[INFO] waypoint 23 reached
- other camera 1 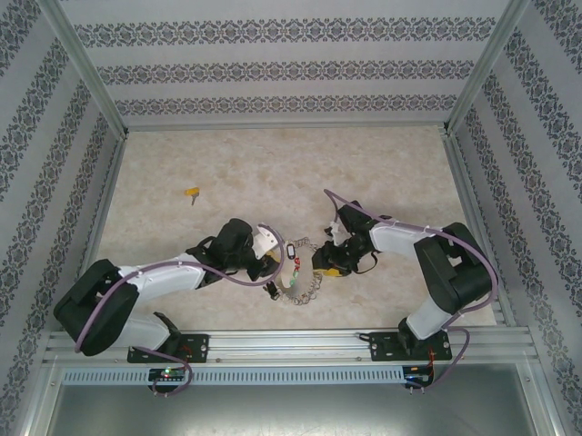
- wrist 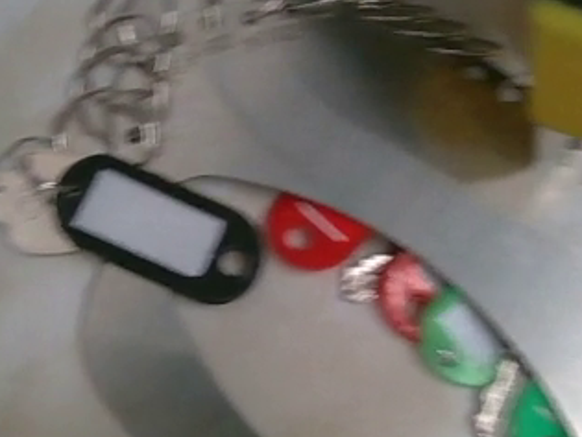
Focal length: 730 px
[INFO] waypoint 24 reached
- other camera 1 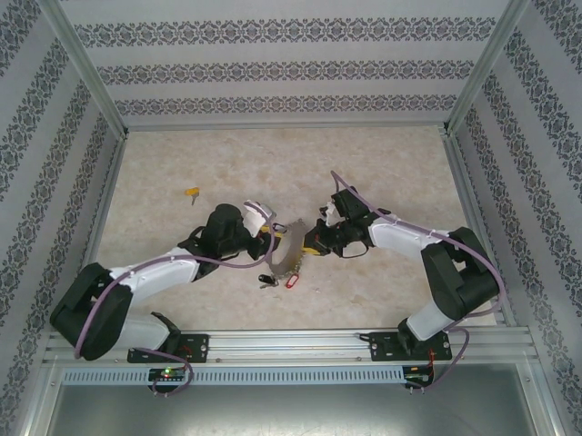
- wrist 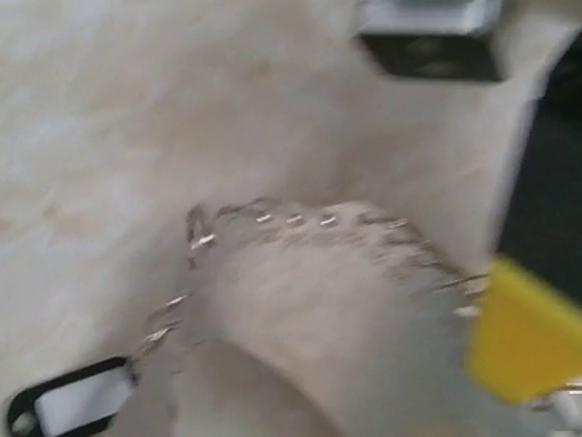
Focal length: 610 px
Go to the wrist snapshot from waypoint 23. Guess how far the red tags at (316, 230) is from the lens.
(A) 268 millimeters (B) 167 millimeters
B
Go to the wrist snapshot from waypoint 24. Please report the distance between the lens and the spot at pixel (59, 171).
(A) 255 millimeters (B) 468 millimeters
A
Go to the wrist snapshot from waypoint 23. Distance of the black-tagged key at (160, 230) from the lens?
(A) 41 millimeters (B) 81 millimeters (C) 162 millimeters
C
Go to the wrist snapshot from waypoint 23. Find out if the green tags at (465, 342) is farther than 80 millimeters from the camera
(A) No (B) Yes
B
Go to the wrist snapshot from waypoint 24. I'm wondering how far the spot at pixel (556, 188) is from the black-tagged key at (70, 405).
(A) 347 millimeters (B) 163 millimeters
B
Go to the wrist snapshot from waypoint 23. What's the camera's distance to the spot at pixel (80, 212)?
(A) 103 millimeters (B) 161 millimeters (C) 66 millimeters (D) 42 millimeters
B
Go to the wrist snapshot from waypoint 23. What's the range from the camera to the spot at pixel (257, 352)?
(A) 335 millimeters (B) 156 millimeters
B
